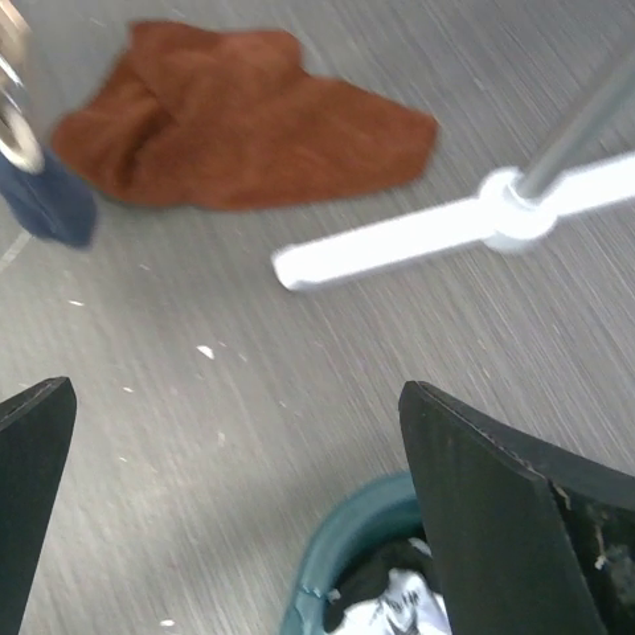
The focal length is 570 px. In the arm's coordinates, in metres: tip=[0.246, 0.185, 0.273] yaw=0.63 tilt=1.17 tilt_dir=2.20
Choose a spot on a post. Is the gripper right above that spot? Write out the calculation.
Post: at (631, 66)
Spot straight below the gripper: (235, 461)
Gap right in the image ≈ 0.198 m
Gap up in the image ≈ 0.180 m
Image right, in the arm's axes = (cos(yaw), sin(yaw)) = (cos(0.63), sin(0.63)) = (0.808, 0.589)
Image up, in the arm's axes = (-sin(yaw), cos(yaw)) = (-0.589, 0.808)
Move = gap right × image right + gap up × image up = 0.198 × (0.808, 0.589) + 0.180 × (-0.589, 0.808) = (0.054, 0.262) m
New position = tip + move = (0.246, 0.185) + (0.054, 0.262) = (0.300, 0.447) m
Distance to move = √(0.054² + 0.262²) = 0.268 m
Lined up (within 0.02 m)? 0.268 ≥ 0.02, so no
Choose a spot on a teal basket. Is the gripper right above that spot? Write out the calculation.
Teal basket: at (377, 516)
Spot straight below the gripper: (235, 461)
Gap right in the image ≈ 0.079 m
Gap up in the image ≈ -0.036 m
Image right, in the arm's axes = (cos(yaw), sin(yaw)) = (cos(0.63), sin(0.63)) = (0.808, 0.589)
Image up, in the arm's axes = (-sin(yaw), cos(yaw)) = (-0.589, 0.808)
Move = gap right × image right + gap up × image up = 0.079 × (0.808, 0.589) + (-0.036) × (-0.589, 0.808) = (0.085, 0.017) m
New position = tip + move = (0.246, 0.185) + (0.085, 0.017) = (0.331, 0.202) m
Distance to move = √(0.085² + 0.017²) = 0.087 m
Lined up (within 0.02 m)? 0.087 ≥ 0.02, so no
